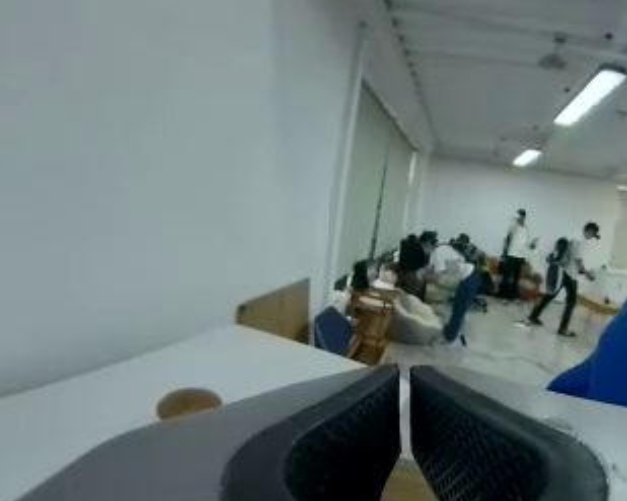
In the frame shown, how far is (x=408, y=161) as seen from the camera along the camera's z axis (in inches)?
186.53

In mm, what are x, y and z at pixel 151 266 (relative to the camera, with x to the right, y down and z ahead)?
(-470, 51, 890)

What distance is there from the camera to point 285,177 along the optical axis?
1435 millimetres

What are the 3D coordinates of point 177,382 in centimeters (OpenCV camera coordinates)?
(-31.0, 29.2, 67.6)

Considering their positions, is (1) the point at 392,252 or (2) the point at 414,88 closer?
(2) the point at 414,88

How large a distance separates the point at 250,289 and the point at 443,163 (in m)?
4.623

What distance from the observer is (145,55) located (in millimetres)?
699

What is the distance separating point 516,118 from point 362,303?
312.0 centimetres

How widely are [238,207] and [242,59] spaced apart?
54.2cm

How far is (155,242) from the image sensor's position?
89.1 centimetres

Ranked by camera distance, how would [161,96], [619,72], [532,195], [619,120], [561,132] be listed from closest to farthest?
[161,96] < [619,72] < [619,120] < [561,132] < [532,195]

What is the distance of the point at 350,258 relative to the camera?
315.3 centimetres

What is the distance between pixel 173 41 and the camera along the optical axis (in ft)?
2.469

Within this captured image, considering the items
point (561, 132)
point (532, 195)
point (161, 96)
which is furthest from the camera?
point (532, 195)

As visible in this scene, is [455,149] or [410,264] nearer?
[410,264]

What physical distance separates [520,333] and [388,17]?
392.5 cm

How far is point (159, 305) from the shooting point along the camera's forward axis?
93.9 centimetres

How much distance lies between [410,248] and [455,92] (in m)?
2.092

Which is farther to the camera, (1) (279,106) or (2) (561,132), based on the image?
(2) (561,132)

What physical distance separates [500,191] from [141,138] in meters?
5.218

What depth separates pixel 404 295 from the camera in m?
3.696

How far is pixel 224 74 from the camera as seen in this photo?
0.952 meters

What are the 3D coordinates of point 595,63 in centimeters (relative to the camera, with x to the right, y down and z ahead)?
(212.6, -146.8, 147.3)
